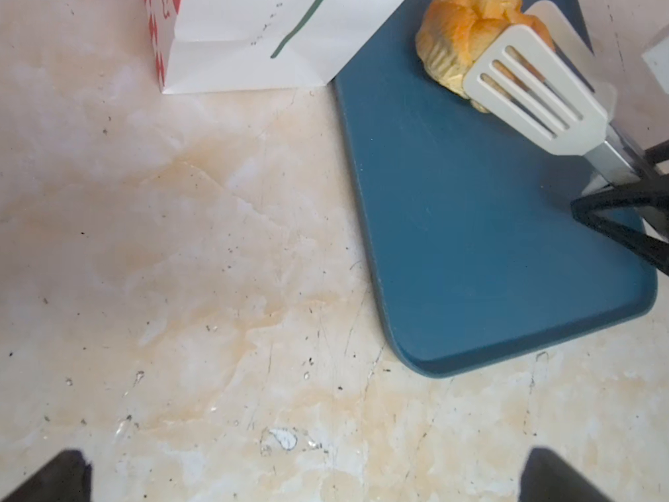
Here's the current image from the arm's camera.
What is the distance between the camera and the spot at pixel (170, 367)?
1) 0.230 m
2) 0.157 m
1)
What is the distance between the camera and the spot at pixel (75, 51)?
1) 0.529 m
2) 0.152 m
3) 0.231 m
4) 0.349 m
3)
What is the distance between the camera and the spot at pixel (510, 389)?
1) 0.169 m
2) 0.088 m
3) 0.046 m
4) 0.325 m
4)
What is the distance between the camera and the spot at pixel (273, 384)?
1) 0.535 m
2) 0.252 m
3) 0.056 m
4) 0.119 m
2)
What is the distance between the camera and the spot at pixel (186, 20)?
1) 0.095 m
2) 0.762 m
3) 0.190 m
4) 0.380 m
3)
